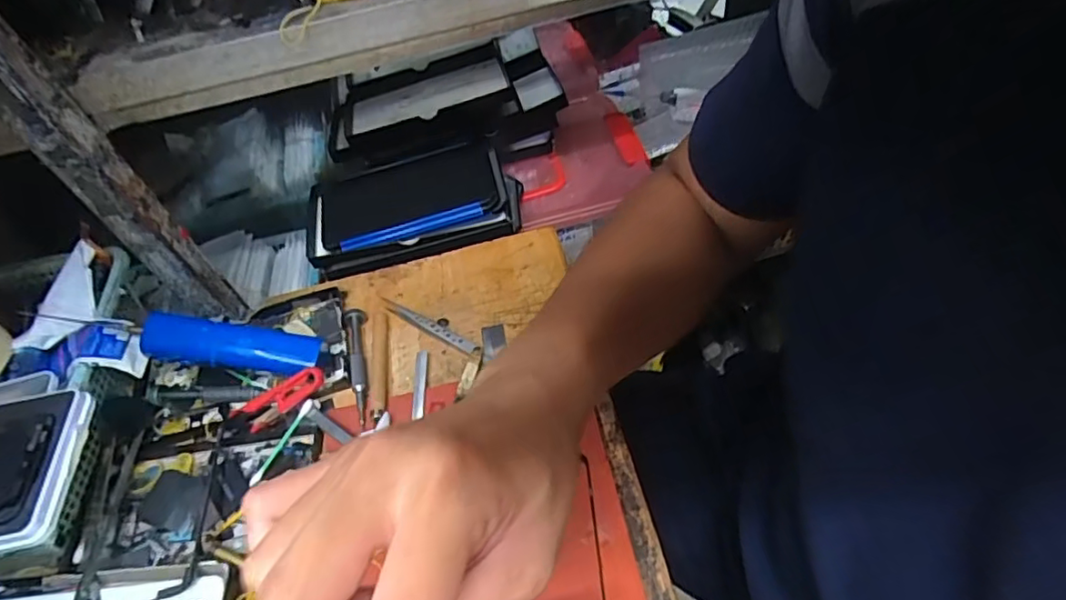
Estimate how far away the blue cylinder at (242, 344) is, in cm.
46.4
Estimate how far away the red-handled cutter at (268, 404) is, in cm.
45.5
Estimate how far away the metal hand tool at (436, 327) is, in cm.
50.2
